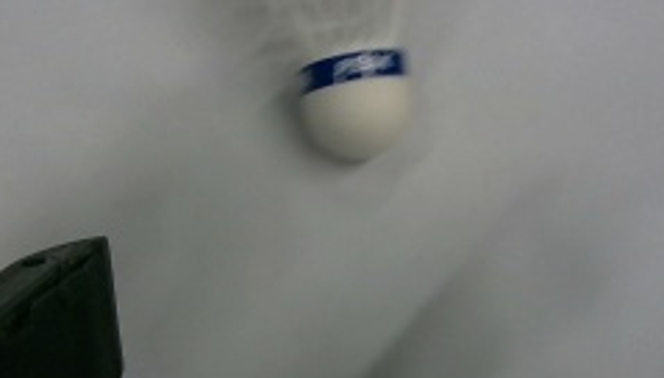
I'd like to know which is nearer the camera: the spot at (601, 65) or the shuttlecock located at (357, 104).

shuttlecock located at (357, 104)

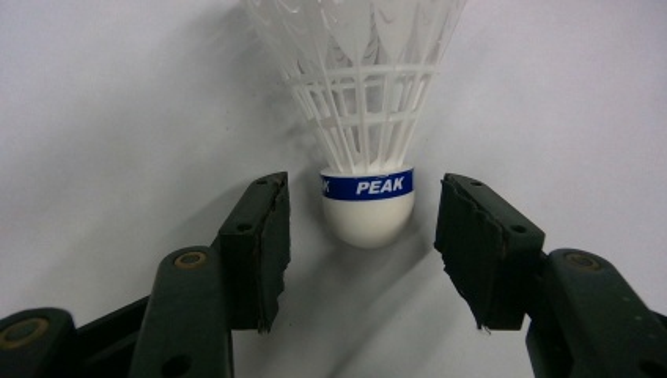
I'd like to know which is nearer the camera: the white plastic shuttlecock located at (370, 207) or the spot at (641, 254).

white plastic shuttlecock located at (370, 207)

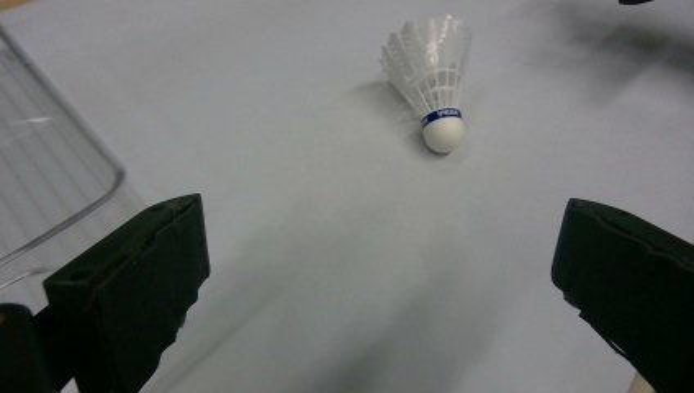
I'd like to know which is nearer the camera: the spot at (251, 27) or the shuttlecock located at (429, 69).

shuttlecock located at (429, 69)

